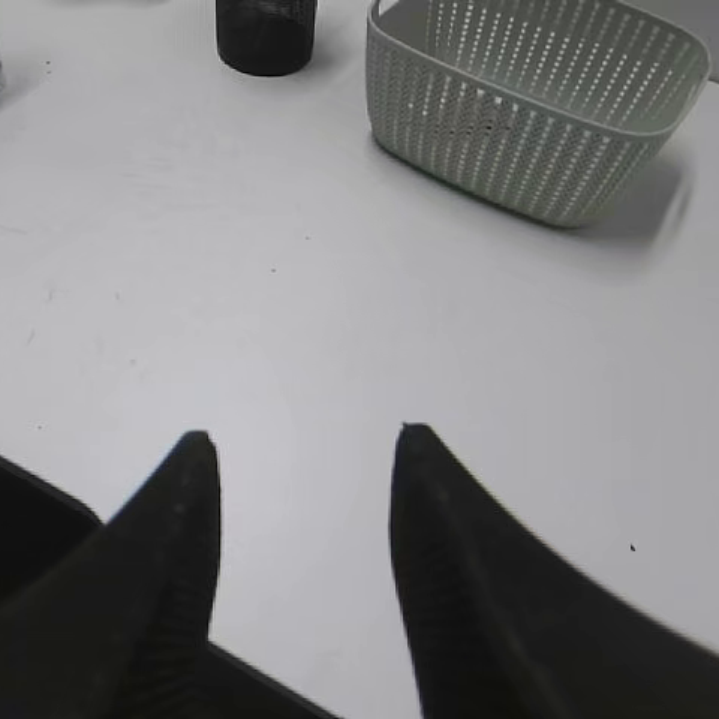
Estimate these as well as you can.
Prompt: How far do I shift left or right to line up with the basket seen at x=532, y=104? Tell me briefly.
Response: Approximately 134 millimeters right.

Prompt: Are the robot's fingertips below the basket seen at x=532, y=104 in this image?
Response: Yes.

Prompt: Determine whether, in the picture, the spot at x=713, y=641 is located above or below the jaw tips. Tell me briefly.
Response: The spot at x=713, y=641 appears below the jaw tips in the picture.

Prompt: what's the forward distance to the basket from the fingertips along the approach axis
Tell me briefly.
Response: 339 millimeters in the pointing direction.

